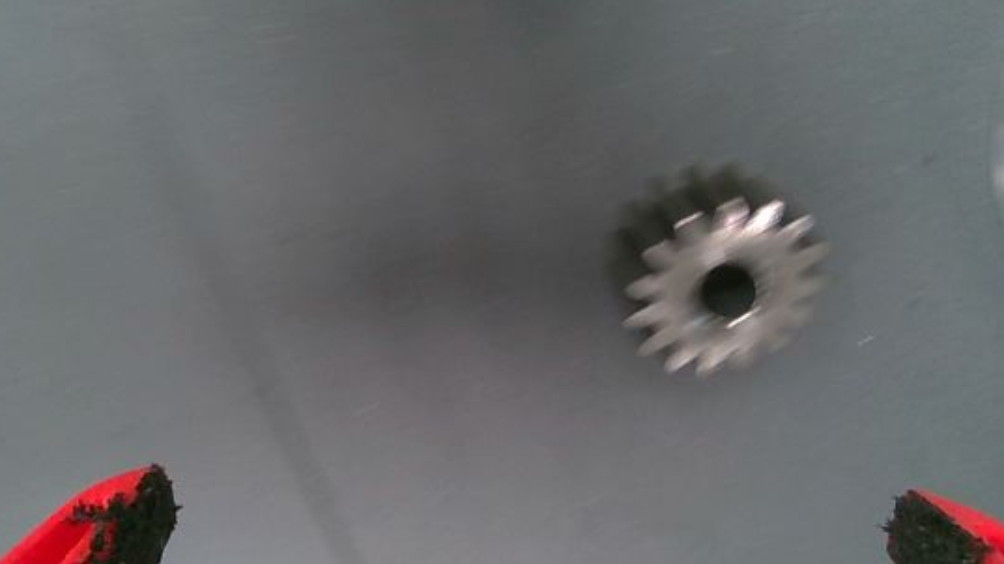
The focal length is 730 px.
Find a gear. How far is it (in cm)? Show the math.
Location: (726, 284)
Opposite edges: (639, 273), (814, 269)
Span in pixels = √((814 − 639)² + (273 − 269)²) = 175 px
Actual span ≈ 4.4 cm
Depth = focal length × actual span / span in pixels = 730 × 4.4 / 175 = 18.4 cm
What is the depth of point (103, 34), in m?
0.145
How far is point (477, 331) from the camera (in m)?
0.185
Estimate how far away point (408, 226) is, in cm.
16.9
